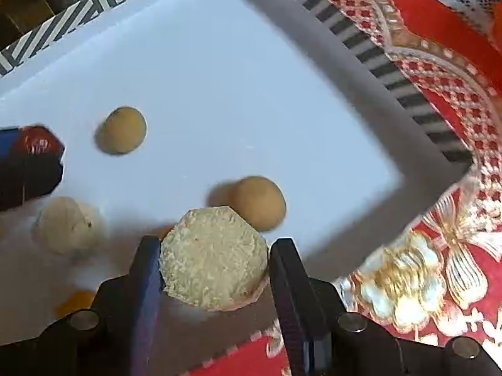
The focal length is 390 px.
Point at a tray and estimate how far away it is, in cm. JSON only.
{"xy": [251, 65], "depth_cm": 23.2}
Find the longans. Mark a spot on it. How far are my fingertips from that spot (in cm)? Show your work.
Where the fingertips would meet: at (215, 252), depth ≈ 12.9 cm
Longans: at (124, 130), depth ≈ 20.3 cm
Ahead = object depth − fingertip depth = 20.3 − 12.9 = 7.4 cm
Right of the fingertips ≈ -4.8 cm
Down from the fingertips ≈ -4.5 cm
Distance = √(ahead² + right² + down²) = √(7.4² + (-4.8)² + (-4.5)²) = 9.9 cm
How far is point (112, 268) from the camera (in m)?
0.190
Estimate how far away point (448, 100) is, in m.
0.203
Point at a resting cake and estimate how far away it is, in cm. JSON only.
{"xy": [69, 225], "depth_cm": 18.3}
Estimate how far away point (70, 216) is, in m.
0.185
